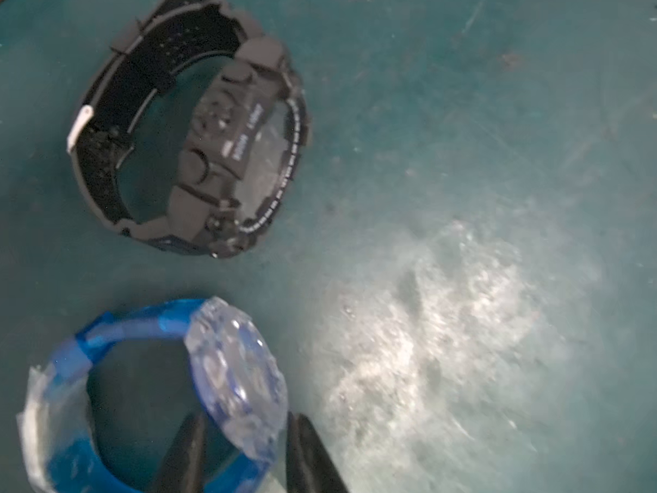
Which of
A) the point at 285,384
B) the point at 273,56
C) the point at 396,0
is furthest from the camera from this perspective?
the point at 396,0

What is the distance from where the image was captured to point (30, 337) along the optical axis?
0.108 meters

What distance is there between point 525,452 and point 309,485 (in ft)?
0.312

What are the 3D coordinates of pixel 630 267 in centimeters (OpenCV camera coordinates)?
(9.8, 0.6, 15.0)

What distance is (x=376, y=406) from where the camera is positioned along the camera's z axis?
0.131m

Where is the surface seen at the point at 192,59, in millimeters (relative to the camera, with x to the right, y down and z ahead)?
(-48, -62, 119)

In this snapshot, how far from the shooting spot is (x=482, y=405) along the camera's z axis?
139mm

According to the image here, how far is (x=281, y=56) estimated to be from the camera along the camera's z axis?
0.088 metres

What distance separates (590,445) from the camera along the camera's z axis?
145 mm

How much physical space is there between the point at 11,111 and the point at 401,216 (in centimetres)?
14.5

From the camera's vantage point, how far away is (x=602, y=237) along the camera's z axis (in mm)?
149

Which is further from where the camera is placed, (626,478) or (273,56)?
(626,478)

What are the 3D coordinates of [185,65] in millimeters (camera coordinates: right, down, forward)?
(-51, -60, 119)

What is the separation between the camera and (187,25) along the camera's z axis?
0.345 feet

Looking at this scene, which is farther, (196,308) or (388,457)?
(388,457)

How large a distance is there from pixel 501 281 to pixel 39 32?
0.608ft

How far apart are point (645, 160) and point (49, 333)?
0.703 feet

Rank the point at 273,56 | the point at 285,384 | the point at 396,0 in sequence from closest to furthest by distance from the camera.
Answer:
the point at 273,56 < the point at 285,384 < the point at 396,0

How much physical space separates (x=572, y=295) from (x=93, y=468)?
0.552 ft

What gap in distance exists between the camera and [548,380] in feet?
0.470

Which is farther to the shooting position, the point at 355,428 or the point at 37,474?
the point at 355,428

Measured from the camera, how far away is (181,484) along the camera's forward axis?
6.8 cm

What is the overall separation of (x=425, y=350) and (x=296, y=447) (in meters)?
0.064
